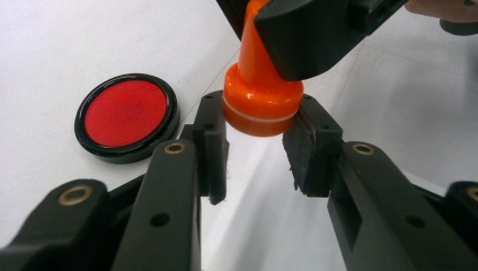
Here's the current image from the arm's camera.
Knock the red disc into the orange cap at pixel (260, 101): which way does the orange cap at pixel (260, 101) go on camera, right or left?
right
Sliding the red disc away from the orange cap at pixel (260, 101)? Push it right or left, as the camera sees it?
left
